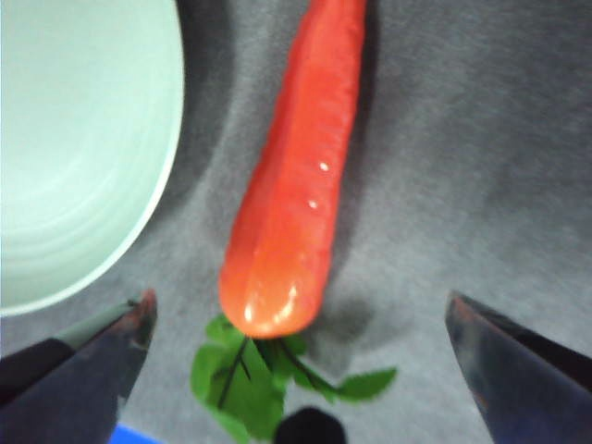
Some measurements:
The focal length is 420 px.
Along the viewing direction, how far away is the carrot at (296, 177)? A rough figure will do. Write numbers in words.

fifteen centimetres

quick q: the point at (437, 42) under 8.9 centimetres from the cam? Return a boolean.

false

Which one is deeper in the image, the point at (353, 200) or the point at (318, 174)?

the point at (353, 200)

